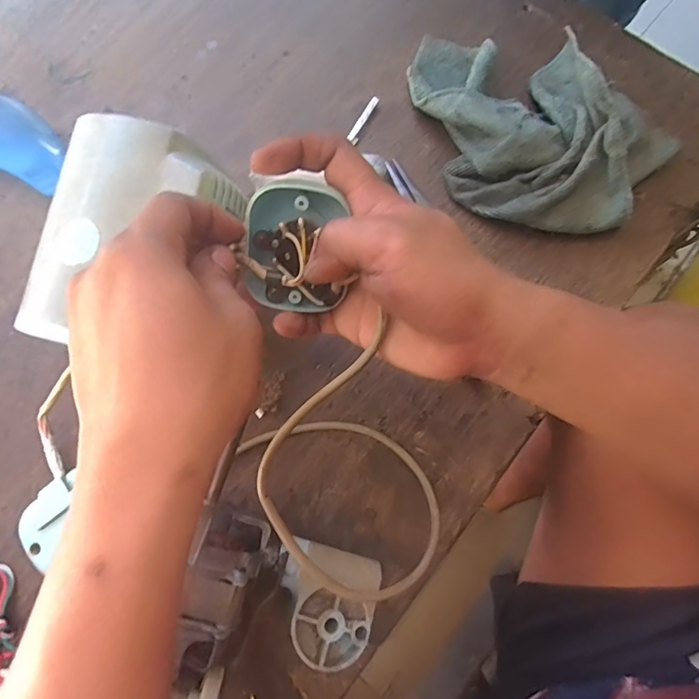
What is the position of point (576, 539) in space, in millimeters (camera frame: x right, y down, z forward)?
(183, 153, 389)

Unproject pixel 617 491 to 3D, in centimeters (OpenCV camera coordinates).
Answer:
(19.5, 10.3, 35.3)

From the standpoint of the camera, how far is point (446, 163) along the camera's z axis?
0.417 metres

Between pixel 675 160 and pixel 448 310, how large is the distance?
0.338 meters

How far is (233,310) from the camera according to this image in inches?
8.04

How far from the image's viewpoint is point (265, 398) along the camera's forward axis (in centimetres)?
36.3

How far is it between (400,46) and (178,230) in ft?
1.205

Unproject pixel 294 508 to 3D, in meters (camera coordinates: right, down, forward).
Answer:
(-0.039, 0.114, 0.344)

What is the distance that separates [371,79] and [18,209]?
0.332 m

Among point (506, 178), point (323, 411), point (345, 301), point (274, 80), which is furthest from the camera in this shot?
point (274, 80)

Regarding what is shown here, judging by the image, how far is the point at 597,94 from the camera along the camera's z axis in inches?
14.56

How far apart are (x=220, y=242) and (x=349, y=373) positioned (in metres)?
0.100

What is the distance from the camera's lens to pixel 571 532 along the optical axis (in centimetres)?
39.4

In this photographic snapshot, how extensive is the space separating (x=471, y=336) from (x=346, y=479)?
16.2cm

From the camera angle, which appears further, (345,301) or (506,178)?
(506,178)

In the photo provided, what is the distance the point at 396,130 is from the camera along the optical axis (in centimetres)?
42.9

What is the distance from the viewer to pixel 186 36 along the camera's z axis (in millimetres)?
450

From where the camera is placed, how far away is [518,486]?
65.4 centimetres

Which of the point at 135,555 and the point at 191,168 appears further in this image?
the point at 191,168

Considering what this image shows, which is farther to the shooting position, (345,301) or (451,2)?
(451,2)

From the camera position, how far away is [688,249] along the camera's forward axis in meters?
0.953

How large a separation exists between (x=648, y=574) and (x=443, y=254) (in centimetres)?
30.9

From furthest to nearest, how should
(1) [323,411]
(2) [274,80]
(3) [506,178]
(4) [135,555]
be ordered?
(2) [274,80] → (3) [506,178] → (1) [323,411] → (4) [135,555]
